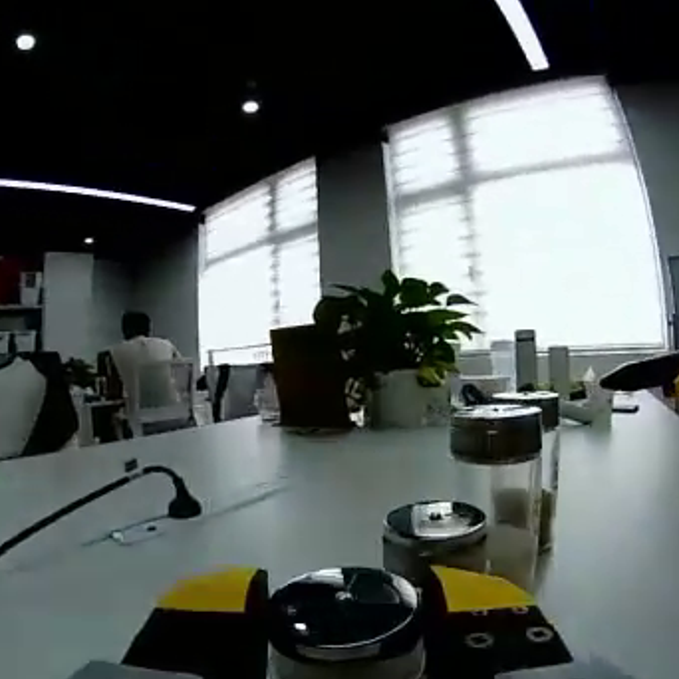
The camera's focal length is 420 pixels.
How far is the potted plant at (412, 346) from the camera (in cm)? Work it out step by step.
True size: about 32.0 cm
Edges: (346, 366), (476, 328)
Size in pixels = sqrt((476 - 346)^2 + (366 - 328)^2) = 135 px
Distance from the camera = focal length * true size / size in pixels = 420 * 32.0 / 135 = 99.6 cm
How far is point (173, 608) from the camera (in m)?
0.08
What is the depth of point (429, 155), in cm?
256.0
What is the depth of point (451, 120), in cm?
242.2
